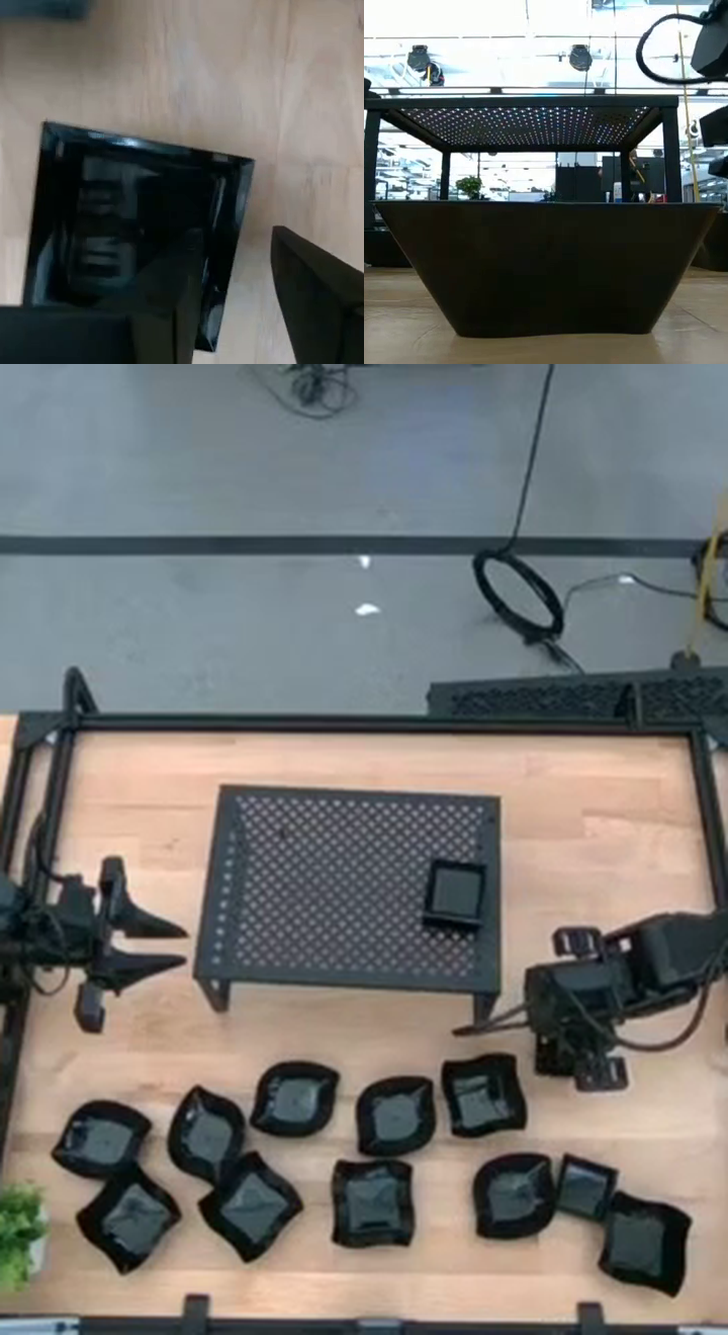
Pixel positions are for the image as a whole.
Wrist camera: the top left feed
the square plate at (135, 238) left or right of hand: Left
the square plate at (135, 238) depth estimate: 11.2 centimetres
